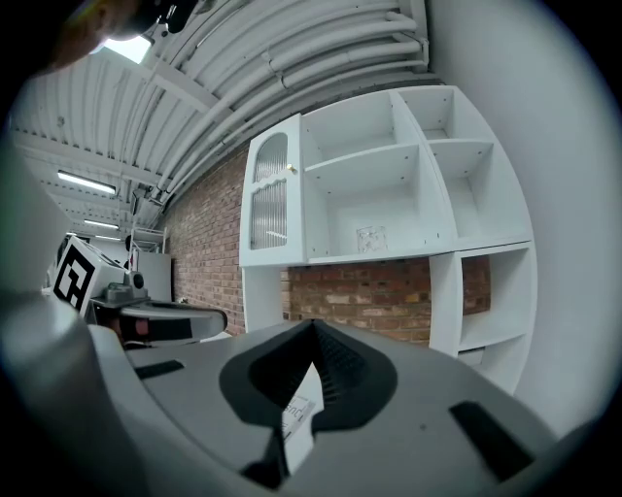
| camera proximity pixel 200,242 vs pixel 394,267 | Pixel 394,267 |
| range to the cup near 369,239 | 58 cm |
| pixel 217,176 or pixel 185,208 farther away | Pixel 185,208 |
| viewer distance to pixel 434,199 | 33 cm |
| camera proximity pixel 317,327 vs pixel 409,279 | Pixel 317,327 |
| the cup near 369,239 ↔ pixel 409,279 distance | 26 cm |
